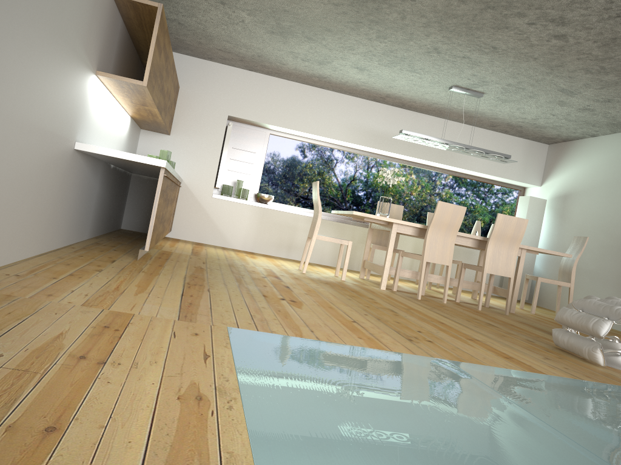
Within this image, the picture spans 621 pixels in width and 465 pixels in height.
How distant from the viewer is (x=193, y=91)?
7.25 meters

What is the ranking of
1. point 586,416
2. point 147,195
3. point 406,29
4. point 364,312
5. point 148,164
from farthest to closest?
1. point 147,195
2. point 406,29
3. point 148,164
4. point 364,312
5. point 586,416

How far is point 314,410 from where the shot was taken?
1.58m

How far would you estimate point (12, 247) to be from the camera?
2.99 metres

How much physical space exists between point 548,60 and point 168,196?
382 centimetres

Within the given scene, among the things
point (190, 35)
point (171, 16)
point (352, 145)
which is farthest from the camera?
point (352, 145)

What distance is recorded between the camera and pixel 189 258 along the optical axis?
505cm

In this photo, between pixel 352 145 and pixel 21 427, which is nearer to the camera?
pixel 21 427

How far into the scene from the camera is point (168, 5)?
216 inches

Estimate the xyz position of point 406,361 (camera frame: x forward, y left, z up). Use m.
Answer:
(2.48, -0.44, -0.67)

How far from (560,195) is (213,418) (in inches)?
298

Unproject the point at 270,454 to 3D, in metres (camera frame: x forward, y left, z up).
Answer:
(1.23, 0.09, -0.55)

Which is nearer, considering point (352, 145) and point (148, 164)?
point (148, 164)

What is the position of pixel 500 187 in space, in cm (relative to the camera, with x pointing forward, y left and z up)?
(865, -305, 46)

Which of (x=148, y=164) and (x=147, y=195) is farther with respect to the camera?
(x=147, y=195)

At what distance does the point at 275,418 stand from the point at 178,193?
6.03 m

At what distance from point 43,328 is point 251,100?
19.2 feet

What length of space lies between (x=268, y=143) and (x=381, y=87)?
74.6 inches

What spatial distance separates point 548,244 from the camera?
25.8 ft

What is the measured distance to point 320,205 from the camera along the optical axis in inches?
231

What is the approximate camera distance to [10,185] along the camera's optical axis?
278 centimetres

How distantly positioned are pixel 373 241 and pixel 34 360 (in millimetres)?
5790

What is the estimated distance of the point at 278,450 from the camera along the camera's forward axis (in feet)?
4.15
